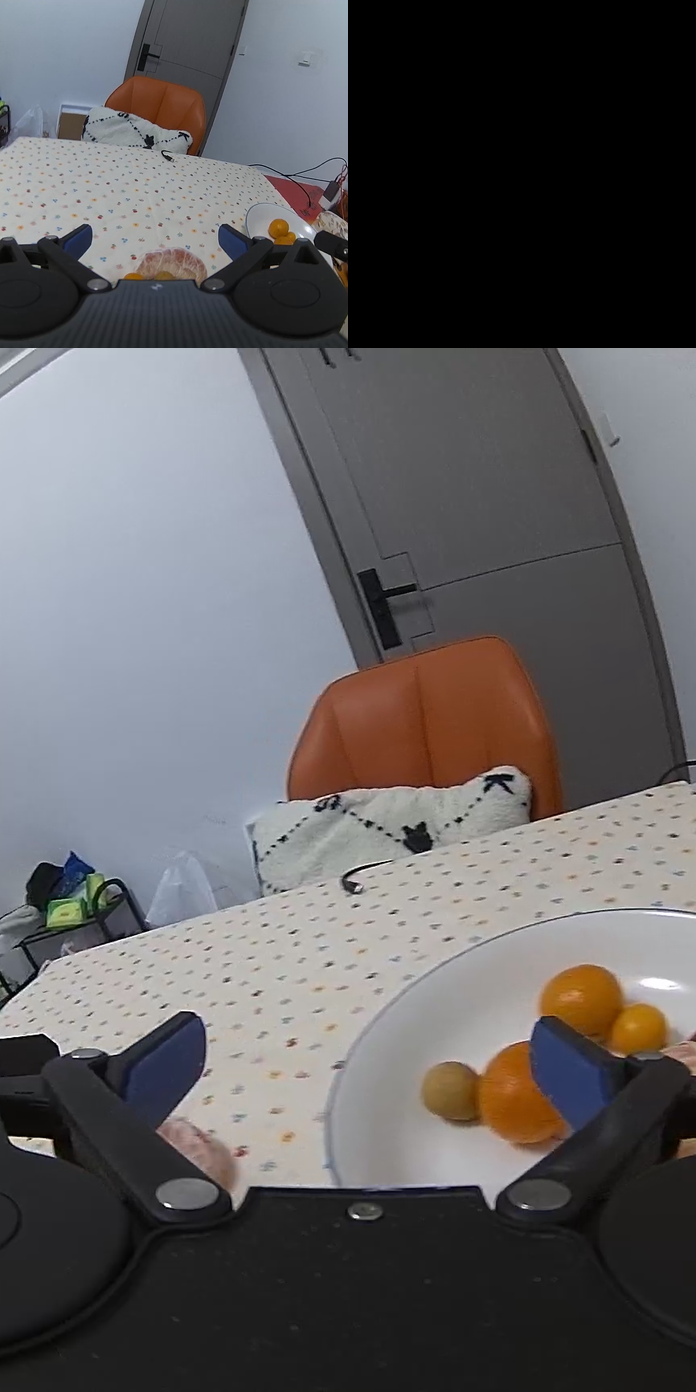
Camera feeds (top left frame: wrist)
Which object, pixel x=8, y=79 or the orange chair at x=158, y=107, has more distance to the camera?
The farther one is pixel x=8, y=79.
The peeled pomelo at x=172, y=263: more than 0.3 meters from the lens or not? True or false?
false
